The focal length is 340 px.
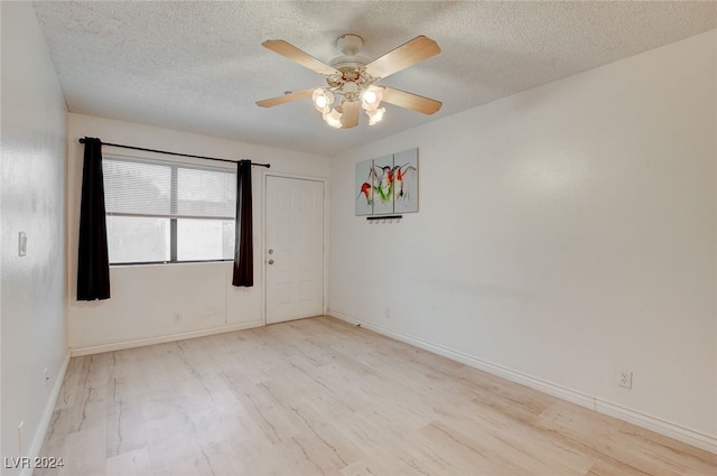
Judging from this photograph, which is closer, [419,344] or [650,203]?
[650,203]

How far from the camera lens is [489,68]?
2.49 m

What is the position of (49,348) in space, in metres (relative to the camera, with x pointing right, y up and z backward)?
(-2.22, -0.80, -2.42)

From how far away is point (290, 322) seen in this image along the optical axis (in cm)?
488

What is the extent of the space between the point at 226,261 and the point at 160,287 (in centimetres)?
81

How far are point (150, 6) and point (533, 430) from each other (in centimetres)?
344

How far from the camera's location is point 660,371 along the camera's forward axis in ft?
7.20

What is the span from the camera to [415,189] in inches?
151

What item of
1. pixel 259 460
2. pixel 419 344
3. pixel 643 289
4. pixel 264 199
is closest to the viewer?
pixel 259 460

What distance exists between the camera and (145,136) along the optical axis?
382 cm

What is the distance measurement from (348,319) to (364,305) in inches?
16.9

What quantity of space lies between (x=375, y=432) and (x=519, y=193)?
2228 millimetres

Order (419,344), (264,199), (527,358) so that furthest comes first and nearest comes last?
(264,199) → (419,344) → (527,358)

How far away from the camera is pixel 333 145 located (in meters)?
4.62

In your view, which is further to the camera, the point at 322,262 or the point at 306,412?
the point at 322,262

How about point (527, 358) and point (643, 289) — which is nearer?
point (643, 289)

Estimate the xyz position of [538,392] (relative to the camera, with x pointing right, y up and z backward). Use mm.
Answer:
(1471, -1264, -2748)

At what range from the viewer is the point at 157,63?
2430 millimetres

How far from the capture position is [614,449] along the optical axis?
6.66 ft

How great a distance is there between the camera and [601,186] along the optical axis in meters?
2.45

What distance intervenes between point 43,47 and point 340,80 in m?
1.88

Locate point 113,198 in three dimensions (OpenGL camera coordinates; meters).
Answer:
(-2.66, 0.43, -3.65)

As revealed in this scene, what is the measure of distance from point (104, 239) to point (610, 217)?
4.56 metres
